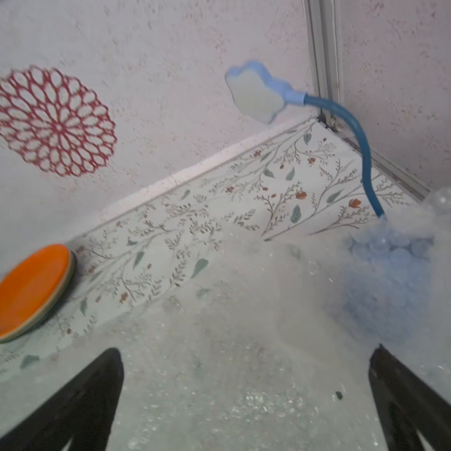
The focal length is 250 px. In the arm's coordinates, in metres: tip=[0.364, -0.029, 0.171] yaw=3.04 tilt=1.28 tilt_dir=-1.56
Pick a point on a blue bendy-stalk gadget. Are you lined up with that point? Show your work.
Blue bendy-stalk gadget: at (256, 96)
Spot straight below the gripper: (314, 435)
Gap right in the image ≈ 0.016 m (as if seen from straight overhead; perspective puts the point's pixel left of the landing spot)
Gap up in the image ≈ 0.167 m
Image right, in the arm's axes = (cos(yaw), sin(yaw)) = (cos(3.04), sin(3.04)) = (-0.995, 0.101)
Image up, in the arm's axes = (-sin(yaw), cos(yaw)) = (-0.101, -0.995)
Move = gap right × image right + gap up × image up = 0.016 × (-0.995, 0.101) + 0.167 × (-0.101, -0.995) = (-0.033, -0.165) m
New position = tip + move = (0.364, -0.029) + (-0.033, -0.165) = (0.331, -0.194) m
Length of the move = √((-0.033)² + (-0.165)²) = 0.168 m
Lined up (within 0.02 m)? 0.168 ≥ 0.02, so no
